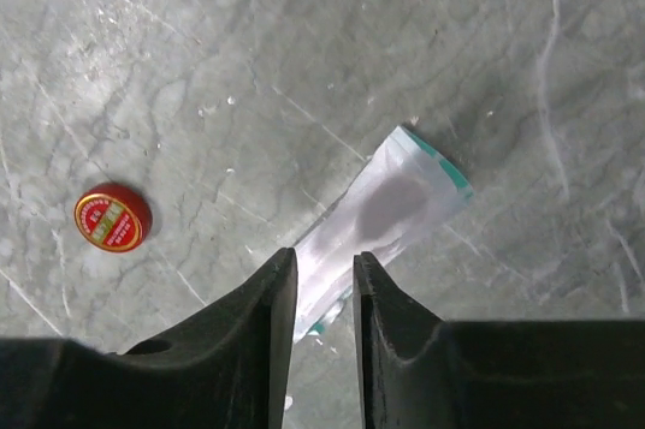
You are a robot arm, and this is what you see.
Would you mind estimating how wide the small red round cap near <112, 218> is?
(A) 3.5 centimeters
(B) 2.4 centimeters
B
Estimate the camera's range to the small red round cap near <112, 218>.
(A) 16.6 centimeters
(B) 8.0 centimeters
A
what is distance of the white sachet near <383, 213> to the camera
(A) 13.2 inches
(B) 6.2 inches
B
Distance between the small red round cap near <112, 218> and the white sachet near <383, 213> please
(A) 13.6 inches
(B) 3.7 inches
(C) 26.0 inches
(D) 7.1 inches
B
